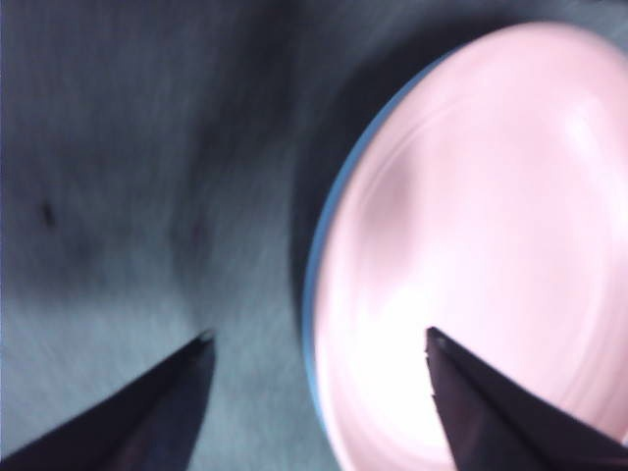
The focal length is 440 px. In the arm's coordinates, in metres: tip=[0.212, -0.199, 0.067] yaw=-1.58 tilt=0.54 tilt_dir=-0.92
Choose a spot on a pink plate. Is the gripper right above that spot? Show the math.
Pink plate: at (478, 228)
Where the gripper would land: (267, 310)
Offset right in the picture ≈ 0.093 m
Offset up in the picture ≈ 0.030 m
Picture right, in the arm's axes = (cos(yaw), sin(yaw)) = (cos(-1.58), sin(-1.58)) = (-0.009, -1.000)
Picture up, in the arm's axes = (-sin(yaw), cos(yaw)) = (1.000, -0.009)
Move = offset right · picture right + offset up · picture up = 0.093 · (-0.009, -1.000) + 0.030 · (1.000, -0.009) = (0.029, -0.093) m
New position = tip + move = (0.212, -0.199) + (0.029, -0.093) = (0.241, -0.292) m
Length of the move = √(0.029² + (-0.093)²) = 0.097 m
Lined up (within 0.02 m)? 0.097 ≥ 0.02, so no
